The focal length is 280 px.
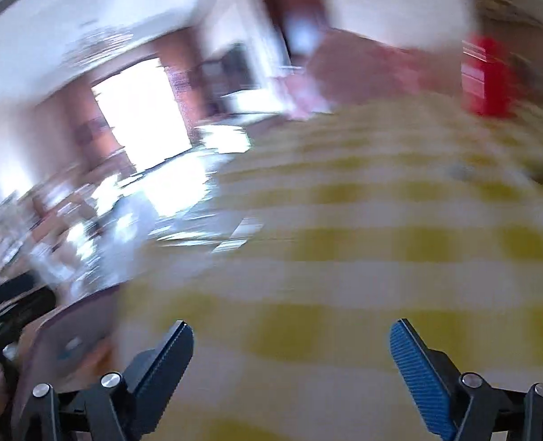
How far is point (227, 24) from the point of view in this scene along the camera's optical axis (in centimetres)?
295.6

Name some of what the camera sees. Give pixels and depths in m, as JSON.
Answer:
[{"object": "purple-rimmed bin", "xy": [67, 338], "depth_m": 0.391}]

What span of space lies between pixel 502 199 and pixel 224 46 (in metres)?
4.173

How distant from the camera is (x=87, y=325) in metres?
0.399

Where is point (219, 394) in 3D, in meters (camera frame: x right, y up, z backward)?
(-0.043, -0.133, -0.180)

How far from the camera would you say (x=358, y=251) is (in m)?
0.272

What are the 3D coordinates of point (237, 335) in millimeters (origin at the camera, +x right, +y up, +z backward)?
(-31, -100, -227)

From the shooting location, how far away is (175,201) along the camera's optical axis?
121.36 inches

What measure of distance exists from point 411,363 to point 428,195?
30.1 cm

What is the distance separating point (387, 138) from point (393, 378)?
20.03 inches

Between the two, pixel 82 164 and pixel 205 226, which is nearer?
pixel 205 226

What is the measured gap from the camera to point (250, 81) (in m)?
3.306

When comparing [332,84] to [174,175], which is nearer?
[332,84]

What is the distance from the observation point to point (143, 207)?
132.13 inches

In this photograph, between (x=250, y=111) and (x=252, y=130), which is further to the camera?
(x=250, y=111)

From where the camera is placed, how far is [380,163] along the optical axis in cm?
43.9

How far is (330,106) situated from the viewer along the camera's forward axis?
1.225 m

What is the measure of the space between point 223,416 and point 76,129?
561.8 cm
